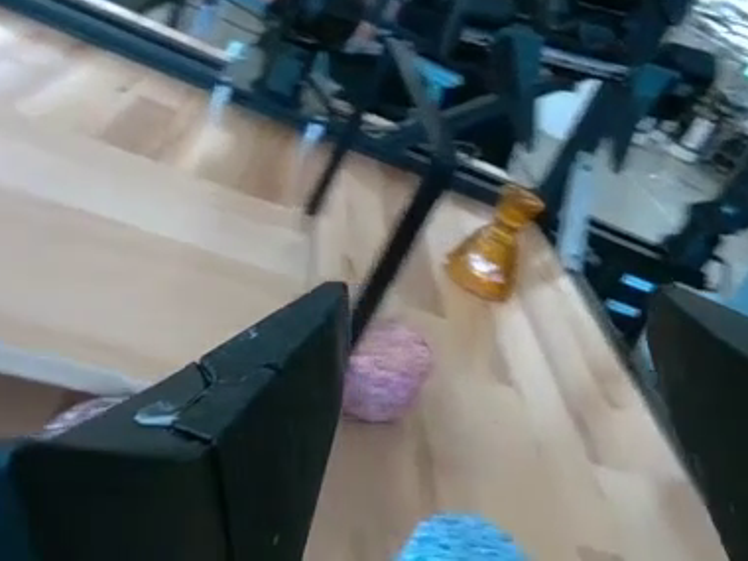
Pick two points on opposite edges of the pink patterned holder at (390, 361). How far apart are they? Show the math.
Physical size ≈ 5.5 cm
Edge pixels: (361, 420), (406, 330)
Apparent size = √((406 - 361)² + (420 - 330)²) = 101 px
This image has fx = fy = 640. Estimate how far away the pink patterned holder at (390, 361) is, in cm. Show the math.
Distance from the camera = focal length × physical size / apparent size = 640 × 5.5 / 101 = 34.9 cm
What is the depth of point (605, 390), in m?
0.510
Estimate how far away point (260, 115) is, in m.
0.756
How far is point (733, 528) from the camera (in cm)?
8.2
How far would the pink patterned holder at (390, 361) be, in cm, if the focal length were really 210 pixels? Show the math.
Distance from the camera = focal length × physical size / apparent size = 210 × 5.5 / 101 = 11.4 cm
